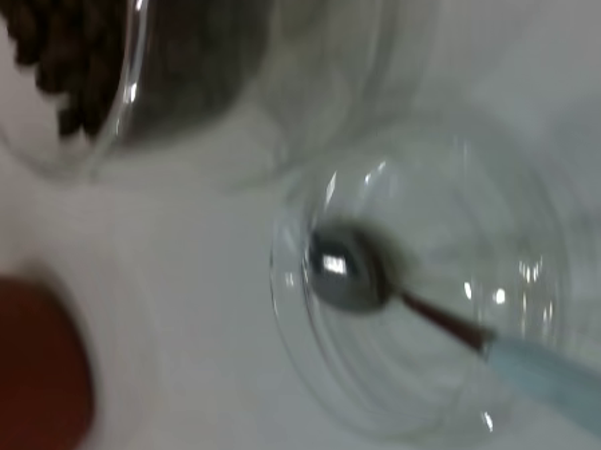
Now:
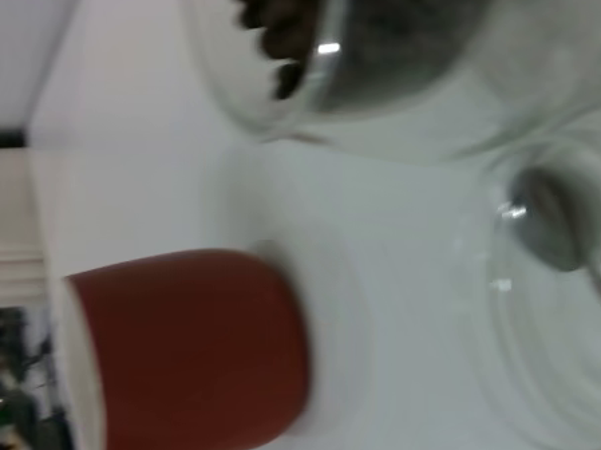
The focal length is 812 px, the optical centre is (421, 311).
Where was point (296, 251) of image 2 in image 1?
[69, 272]
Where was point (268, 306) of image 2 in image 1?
[43, 330]
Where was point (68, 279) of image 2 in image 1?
out of view
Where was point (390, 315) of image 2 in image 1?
[182, 330]
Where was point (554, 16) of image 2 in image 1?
[328, 58]
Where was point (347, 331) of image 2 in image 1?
[134, 349]
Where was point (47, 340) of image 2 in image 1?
out of view
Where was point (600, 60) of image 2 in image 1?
[371, 99]
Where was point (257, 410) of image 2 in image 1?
[40, 438]
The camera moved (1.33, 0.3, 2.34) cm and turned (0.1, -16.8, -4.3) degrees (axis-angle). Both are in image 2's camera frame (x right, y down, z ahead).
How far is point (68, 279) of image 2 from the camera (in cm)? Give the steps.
Same point in image 1: out of view, so can't triangulate
Depth by eye: about 33.3 cm
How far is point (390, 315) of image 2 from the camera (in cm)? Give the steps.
Same point in image 1: (182, 330)
Lens distortion: small
Without the rotation = (182, 330) rotated by (-0.1, 16.8, 4.3) degrees = (426, 322)
Disparity in x = 426 - 390 = 36 px
Pixels from centre = 426 - 421 = 5 px
Depth = (focal length * move right - pixels from centre * move ahead) / disparity = (812 * 1.33 - 5 * 2.34) / 36 = (1079.96 - 11.7) / 36 = 1068.26 / 36 = 29.7 cm
